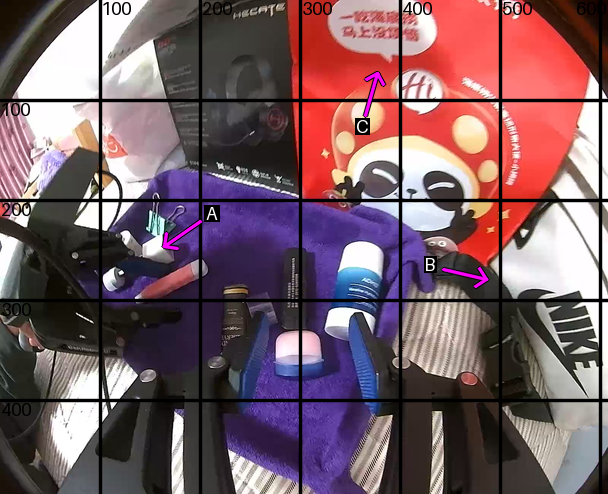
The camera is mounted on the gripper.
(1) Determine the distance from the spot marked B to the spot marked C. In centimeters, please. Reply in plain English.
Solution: The straight-line distance between the spot marked B and the spot marked C is 20.5 centimetres.
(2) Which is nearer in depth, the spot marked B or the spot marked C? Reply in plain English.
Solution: In this photo, of the spot marked B and the spot marked C, the one closer to the camera is the spot marked C.
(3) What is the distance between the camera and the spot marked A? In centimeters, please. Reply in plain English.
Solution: The spot marked A has a depth from the camera of 20.7 centimetres.
